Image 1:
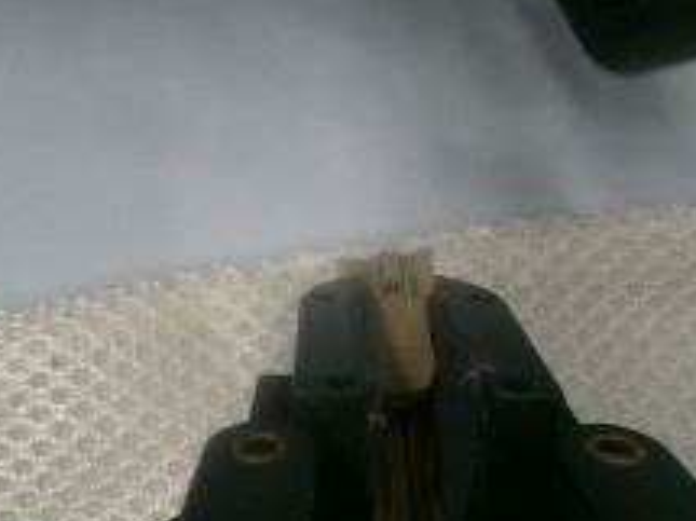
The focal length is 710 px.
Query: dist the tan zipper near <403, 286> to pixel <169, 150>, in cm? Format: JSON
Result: {"estimate_cm": 6.0}
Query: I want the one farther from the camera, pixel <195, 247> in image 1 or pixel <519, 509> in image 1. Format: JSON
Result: {"estimate": "pixel <195, 247> in image 1"}
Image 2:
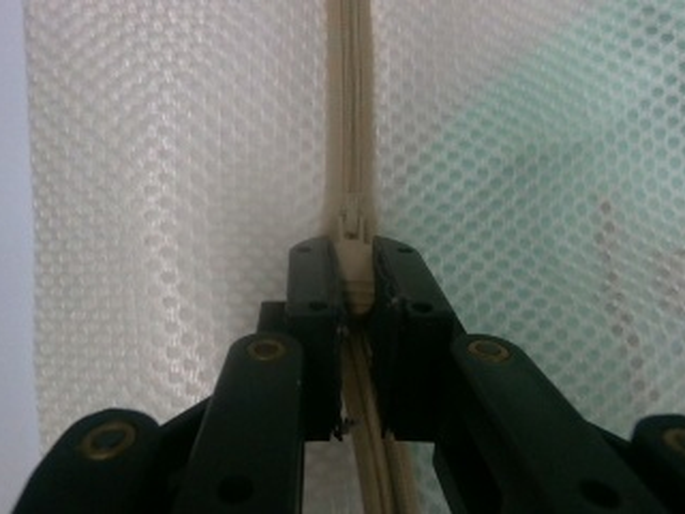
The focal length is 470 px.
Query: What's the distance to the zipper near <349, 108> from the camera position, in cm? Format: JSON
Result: {"estimate_cm": 10.1}
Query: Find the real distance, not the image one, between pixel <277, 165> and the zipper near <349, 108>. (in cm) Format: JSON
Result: {"estimate_cm": 2.3}
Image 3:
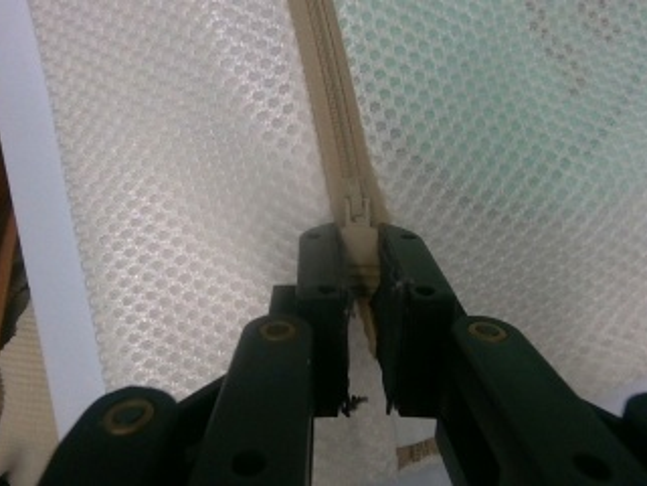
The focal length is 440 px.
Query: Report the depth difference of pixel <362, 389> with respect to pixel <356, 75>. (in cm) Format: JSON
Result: {"estimate_cm": -2.2}
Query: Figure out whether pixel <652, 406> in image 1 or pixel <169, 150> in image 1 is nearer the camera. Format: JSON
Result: {"estimate": "pixel <652, 406> in image 1"}
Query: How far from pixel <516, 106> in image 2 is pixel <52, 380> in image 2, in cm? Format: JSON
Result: {"estimate_cm": 14.1}
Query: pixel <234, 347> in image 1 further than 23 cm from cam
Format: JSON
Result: {"estimate": false}
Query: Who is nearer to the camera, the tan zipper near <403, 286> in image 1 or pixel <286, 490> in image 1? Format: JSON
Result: {"estimate": "pixel <286, 490> in image 1"}
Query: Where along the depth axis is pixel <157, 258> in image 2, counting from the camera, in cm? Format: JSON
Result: {"estimate_cm": 11.7}
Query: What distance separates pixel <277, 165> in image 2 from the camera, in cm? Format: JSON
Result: {"estimate_cm": 11.1}
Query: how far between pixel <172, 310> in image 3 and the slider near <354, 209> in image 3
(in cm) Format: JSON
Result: {"estimate_cm": 6.4}
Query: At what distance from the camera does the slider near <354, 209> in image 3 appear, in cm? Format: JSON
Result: {"estimate_cm": 10.8}
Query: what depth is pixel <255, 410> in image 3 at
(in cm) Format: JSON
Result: {"estimate_cm": 5.5}
